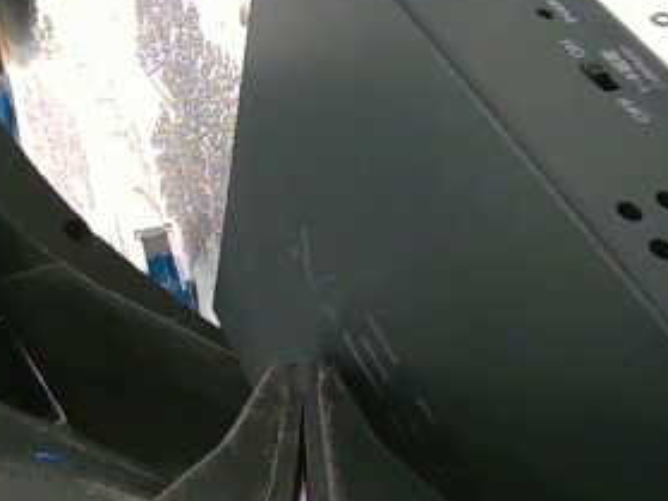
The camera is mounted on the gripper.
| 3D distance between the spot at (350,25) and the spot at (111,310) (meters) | 0.11 |
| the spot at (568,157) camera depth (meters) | 0.09 |
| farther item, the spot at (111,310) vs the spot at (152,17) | spot at (152,17) |
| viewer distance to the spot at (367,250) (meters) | 0.13 |
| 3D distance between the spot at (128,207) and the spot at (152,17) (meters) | 0.10 |
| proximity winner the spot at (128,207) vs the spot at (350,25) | spot at (350,25) |
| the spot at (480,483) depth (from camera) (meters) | 0.11 |
